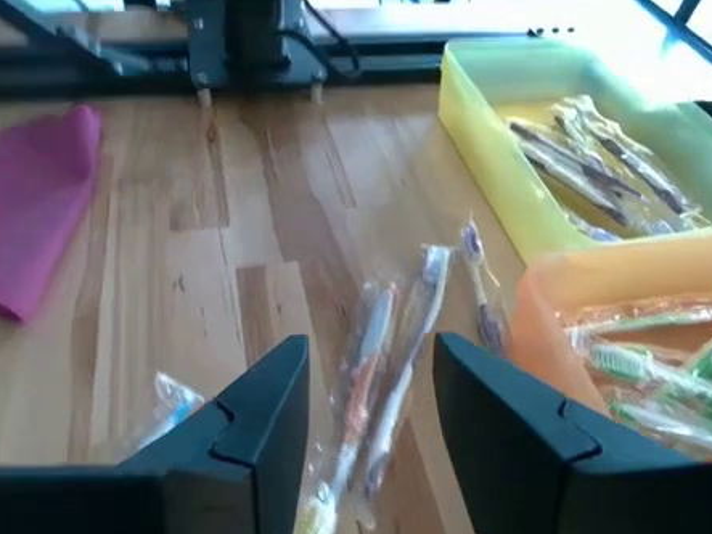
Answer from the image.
Query: Give the depth of the point at column 433, row 134 relative to the camera.
Result: around 48.9 cm
Query: Tell me the distance from the camera to the point at column 222, row 340.
Result: around 32.1 cm
Query: Please report the distance between the lens and the point at column 372, row 391.
Result: around 30.9 cm
